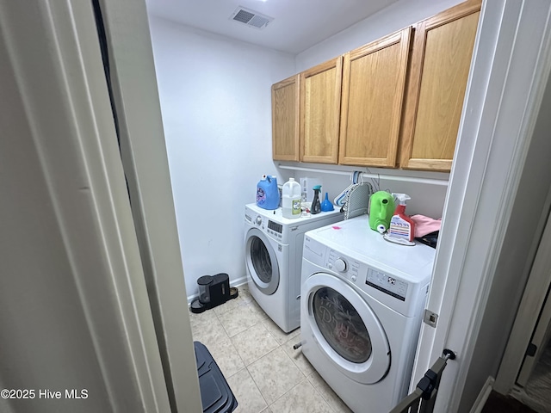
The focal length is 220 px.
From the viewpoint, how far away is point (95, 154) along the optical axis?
0.68ft

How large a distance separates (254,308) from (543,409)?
187 centimetres

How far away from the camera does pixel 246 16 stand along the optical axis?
153cm

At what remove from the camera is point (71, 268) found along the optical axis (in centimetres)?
20

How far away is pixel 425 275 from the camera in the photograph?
34.4 inches

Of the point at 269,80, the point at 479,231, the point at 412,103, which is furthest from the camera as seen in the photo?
the point at 269,80

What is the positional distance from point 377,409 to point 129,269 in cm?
135

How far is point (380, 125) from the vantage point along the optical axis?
4.26ft

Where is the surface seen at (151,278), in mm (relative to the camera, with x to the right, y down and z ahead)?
(-173, 101, 310)

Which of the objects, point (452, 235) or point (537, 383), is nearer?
point (452, 235)

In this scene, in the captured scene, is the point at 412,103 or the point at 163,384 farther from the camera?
the point at 412,103

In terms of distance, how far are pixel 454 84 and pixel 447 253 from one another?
2.61ft

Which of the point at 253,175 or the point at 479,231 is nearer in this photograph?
the point at 479,231

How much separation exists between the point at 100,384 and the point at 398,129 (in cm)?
144

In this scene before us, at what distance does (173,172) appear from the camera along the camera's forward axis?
183 cm

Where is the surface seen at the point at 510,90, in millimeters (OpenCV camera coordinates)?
(583, -287, 547)

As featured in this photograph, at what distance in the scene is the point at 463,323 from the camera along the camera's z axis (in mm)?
693

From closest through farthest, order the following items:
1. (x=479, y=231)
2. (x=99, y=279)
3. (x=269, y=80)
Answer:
(x=99, y=279)
(x=479, y=231)
(x=269, y=80)

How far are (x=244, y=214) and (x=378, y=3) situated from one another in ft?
5.90

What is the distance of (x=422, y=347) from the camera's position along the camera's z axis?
812mm

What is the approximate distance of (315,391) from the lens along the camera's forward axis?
1.35 meters

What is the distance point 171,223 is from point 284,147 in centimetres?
185

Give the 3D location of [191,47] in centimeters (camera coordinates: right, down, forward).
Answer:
(-65, -123, 171)
